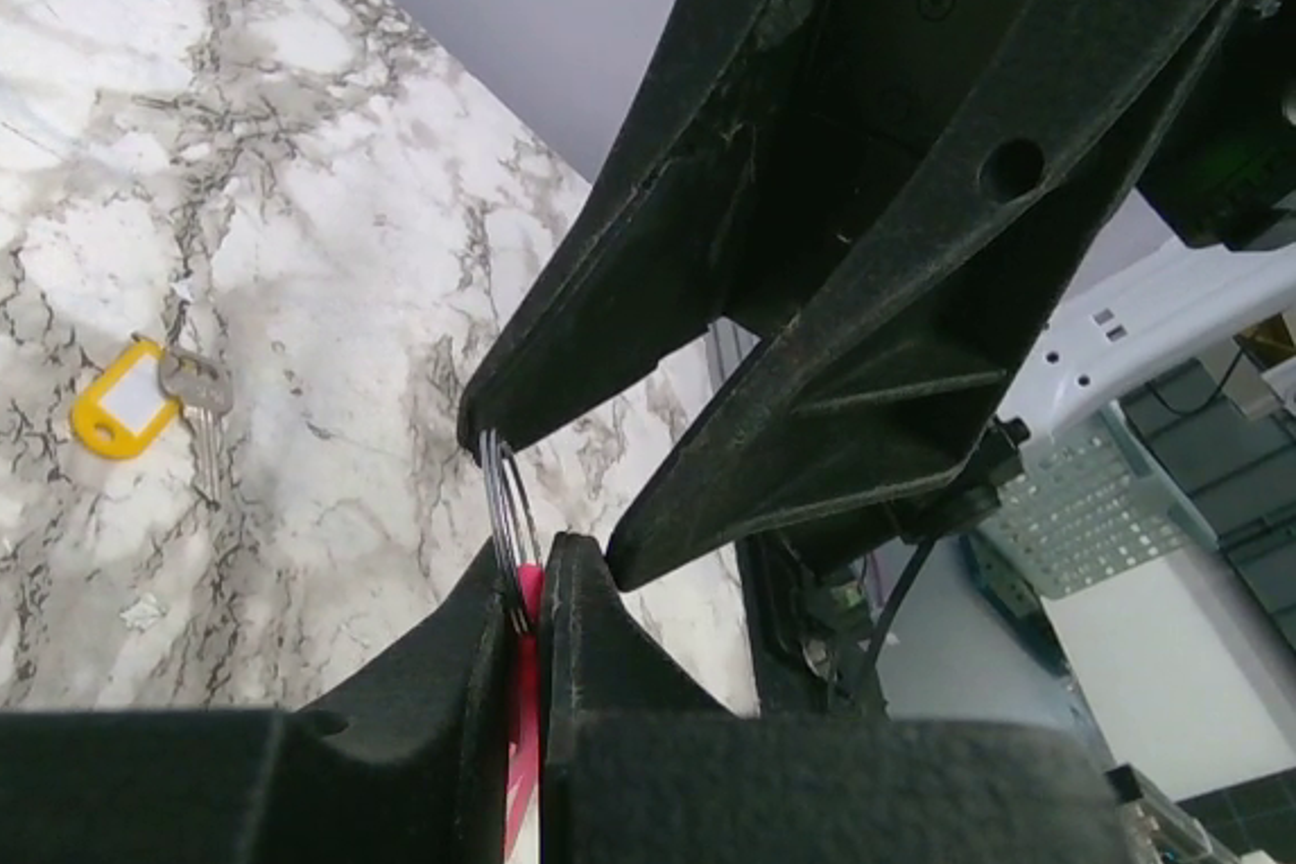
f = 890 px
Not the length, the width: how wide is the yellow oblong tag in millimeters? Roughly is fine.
Approximately 23 millimeters.
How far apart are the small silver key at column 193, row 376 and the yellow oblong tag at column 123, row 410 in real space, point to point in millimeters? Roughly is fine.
Around 29 millimeters.
